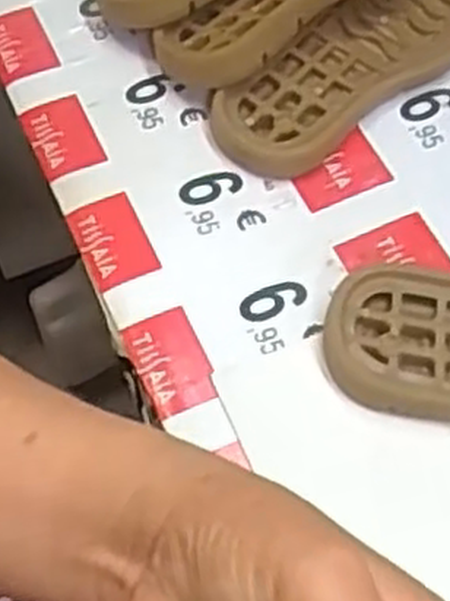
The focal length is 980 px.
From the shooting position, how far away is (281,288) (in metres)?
0.38

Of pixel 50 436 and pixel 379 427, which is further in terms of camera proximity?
pixel 379 427

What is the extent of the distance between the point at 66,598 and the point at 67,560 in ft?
0.04

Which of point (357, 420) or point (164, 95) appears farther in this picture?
point (164, 95)

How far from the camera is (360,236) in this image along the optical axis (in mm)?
396

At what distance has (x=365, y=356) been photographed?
356 millimetres

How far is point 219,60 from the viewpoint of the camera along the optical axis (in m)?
0.40

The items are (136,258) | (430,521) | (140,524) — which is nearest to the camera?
(140,524)

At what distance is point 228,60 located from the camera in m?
0.40

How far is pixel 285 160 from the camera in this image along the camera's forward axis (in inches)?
15.71

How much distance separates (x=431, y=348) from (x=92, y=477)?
0.477ft

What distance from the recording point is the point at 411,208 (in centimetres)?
40.0

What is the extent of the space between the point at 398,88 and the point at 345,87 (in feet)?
0.07

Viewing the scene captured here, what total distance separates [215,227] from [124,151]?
5.2cm

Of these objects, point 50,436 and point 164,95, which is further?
point 164,95

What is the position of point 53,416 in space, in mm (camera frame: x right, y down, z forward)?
(-50, 33, 290)

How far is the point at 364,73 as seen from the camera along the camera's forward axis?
0.42 metres

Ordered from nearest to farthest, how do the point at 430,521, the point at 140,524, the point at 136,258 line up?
the point at 140,524
the point at 430,521
the point at 136,258

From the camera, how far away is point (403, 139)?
417 millimetres

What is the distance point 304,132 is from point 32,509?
202 millimetres

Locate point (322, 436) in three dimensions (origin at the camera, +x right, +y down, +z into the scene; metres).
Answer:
(0.034, 0.047, 0.355)

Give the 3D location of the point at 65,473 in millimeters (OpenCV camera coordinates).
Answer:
(-45, 47, 275)

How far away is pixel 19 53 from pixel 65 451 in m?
0.22
